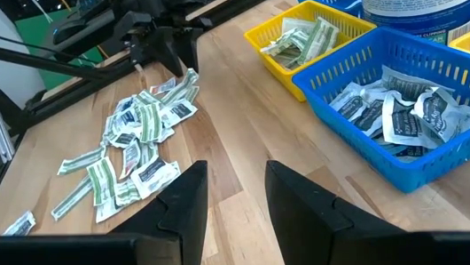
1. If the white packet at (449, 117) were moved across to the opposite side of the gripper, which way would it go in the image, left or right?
left
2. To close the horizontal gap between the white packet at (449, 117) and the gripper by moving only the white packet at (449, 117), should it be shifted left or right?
left
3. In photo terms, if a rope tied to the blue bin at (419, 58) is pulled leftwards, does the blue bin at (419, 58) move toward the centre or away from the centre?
toward the centre
